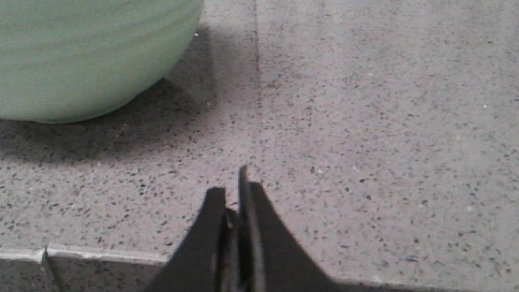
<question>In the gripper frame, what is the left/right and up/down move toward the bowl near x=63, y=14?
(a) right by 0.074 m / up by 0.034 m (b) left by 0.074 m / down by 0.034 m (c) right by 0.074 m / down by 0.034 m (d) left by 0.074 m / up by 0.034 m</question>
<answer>(d)</answer>
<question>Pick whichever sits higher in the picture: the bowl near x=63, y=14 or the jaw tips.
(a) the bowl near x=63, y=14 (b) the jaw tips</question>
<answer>(a)</answer>
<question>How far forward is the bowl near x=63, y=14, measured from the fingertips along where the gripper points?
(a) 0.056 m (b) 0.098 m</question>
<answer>(b)</answer>
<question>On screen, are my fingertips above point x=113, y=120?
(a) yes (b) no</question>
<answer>(b)</answer>
